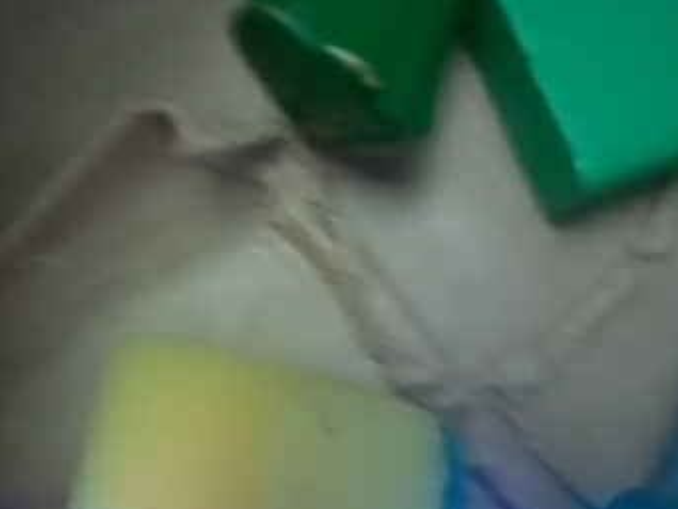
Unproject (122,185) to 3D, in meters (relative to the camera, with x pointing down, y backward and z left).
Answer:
(-0.009, -0.082, 0.027)

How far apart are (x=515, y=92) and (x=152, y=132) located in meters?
0.045

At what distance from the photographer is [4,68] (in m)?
0.081

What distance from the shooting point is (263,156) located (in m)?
0.082

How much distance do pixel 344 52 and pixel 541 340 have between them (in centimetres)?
4.1

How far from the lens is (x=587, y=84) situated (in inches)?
2.87

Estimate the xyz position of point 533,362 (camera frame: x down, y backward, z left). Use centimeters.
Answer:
(1.3, -7.9, -2.3)

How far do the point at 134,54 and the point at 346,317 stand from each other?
0.044m

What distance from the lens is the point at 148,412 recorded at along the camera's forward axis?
7.5 centimetres

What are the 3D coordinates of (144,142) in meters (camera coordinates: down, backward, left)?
(-0.015, -0.084, 0.025)

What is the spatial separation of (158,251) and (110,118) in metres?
0.019

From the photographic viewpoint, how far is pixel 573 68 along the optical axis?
0.073 meters

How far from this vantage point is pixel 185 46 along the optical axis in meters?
0.088

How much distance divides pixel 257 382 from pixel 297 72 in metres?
0.035

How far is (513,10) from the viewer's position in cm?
7.5

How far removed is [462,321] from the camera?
8.1 centimetres

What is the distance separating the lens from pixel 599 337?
8.0cm
